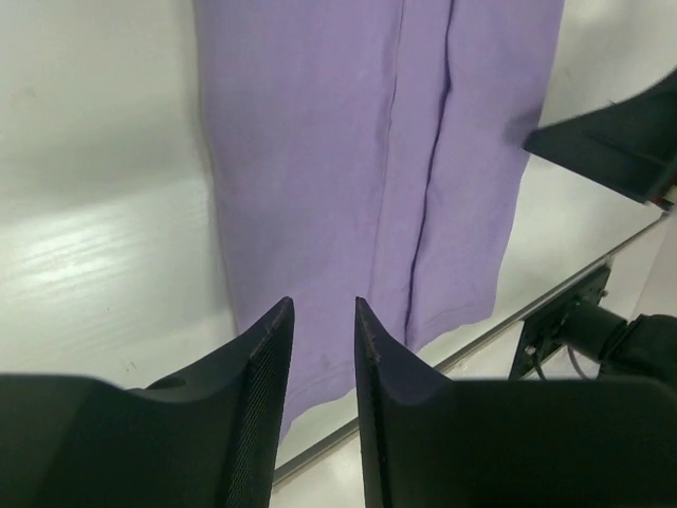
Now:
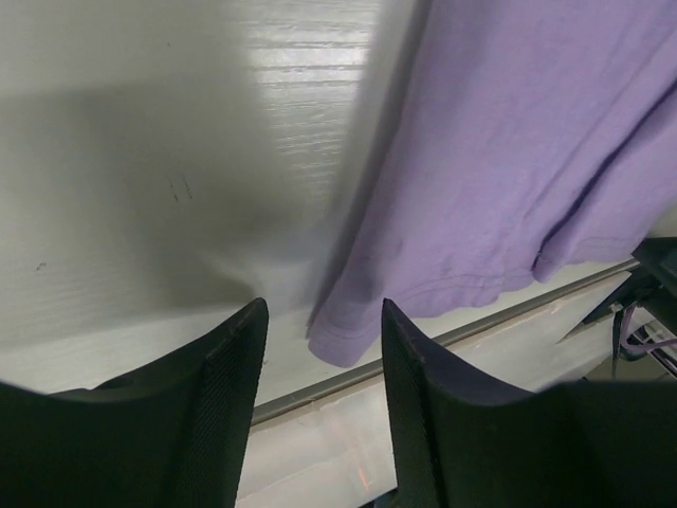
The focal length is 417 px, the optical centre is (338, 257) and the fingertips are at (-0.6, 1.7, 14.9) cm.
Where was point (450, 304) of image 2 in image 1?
[343, 386]
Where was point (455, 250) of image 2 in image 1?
[325, 350]
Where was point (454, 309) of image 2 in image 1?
[350, 390]
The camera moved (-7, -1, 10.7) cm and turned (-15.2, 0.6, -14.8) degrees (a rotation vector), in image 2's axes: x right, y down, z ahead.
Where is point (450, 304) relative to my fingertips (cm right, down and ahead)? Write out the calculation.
In image 1: (343, 386)
Lens distortion: small
With the camera's turn undone = (343, 386) rotated by (15.2, -0.6, 14.8) degrees = (321, 269)
Parallax in x = 321 - 450 = -129 px
Pixels from centre = 321 - 338 = -17 px
Depth = (focal length · move right - pixels from centre · move ahead) / parallax = (417 · (-7) - (-17) · 10.7) / (-129) = (-2919 - (-181.9)) / (-129) = -2737.1 / (-129) = 21.2 cm
Right of the camera = (x - centre x) · depth / focal length = (450 - 338) · 21.2 / 417 = 5.7 cm
Down from the camera = (y - centre y) · depth / focal length = (304 - 257) · 21.2 / 417 = 2.4 cm
From the fingertips = (right, down, depth) - fingertips = (5.7, 2.4, 21.2) - (-0.6, 1.7, 14.9) = (6.3, 0.7, 6.3) cm
Between the fingers? no
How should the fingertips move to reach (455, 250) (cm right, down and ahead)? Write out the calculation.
In image 1: (325, 350)
Lens distortion: small
With the camera's turn undone = (325, 350) rotated by (15.2, -0.6, 14.8) degrees = (312, 232)
Parallax in x = 312 - 455 = -143 px
Pixels from centre = 312 - 338 = -26 px
Depth = (focal length · move right - pixels from centre · move ahead) / parallax = (417 · (-7) - (-26) · 10.7) / (-143) = (-2919 - (-278.2)) / (-143) = -2640.8 / (-143) = 18.5 cm
Right of the camera = (x - centre x) · depth / focal length = (455 - 338) · 18.5 / 417 = 5.2 cm
Down from the camera = (y - centre y) · depth / focal length = (250 - 257) · 18.5 / 417 = -0.3 cm
From the fingertips = (right, down, depth) - fingertips = (5.2, -0.3, 18.5) - (-0.6, 1.7, 14.9) = (5.8, -2.0, 3.6) cm
Between the fingers? no
